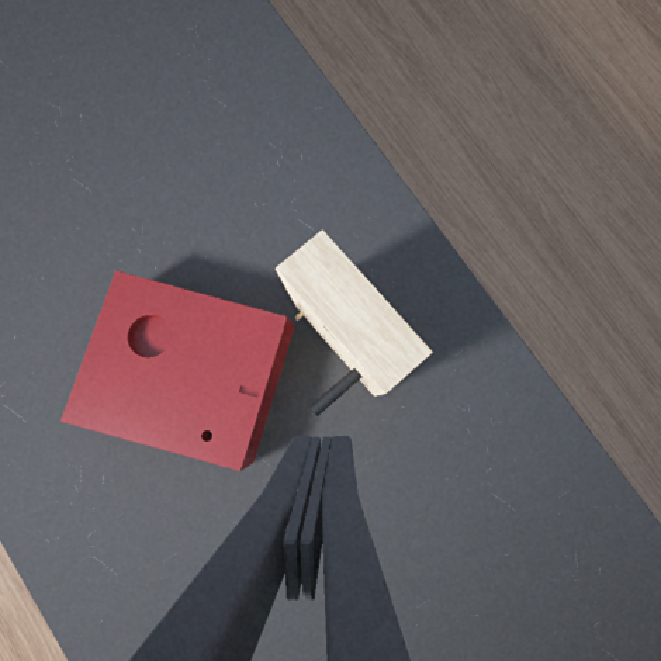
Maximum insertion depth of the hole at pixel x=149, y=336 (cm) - 1.2 centimetres
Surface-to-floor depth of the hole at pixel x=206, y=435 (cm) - 1.6 centimetres
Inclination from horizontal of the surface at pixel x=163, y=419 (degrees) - 0°
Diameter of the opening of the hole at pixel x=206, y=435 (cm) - 1.1 centimetres
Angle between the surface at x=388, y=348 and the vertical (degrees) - 90°
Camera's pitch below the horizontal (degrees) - 79°
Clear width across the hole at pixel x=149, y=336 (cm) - 4.5 centimetres
